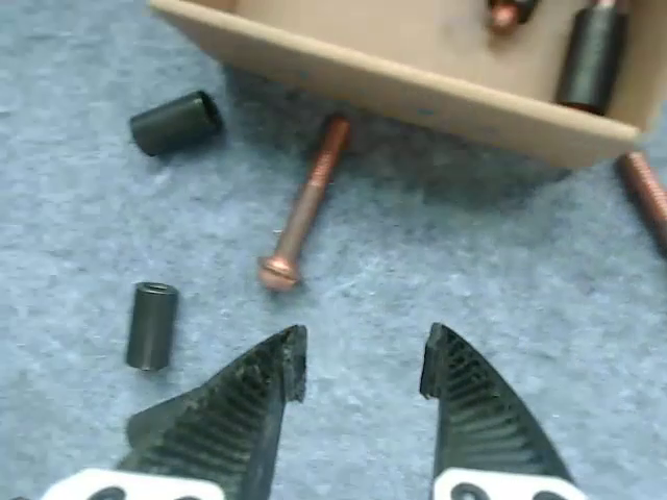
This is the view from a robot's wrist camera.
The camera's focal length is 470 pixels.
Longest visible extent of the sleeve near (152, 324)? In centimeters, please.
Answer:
around 3.6 cm
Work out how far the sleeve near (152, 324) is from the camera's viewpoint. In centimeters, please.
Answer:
Its depth is about 19.5 cm.
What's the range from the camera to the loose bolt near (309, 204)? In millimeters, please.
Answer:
The loose bolt near (309, 204) sits about 188 mm away.
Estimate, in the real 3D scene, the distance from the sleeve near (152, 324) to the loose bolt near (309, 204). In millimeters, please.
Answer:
Close to 82 mm.
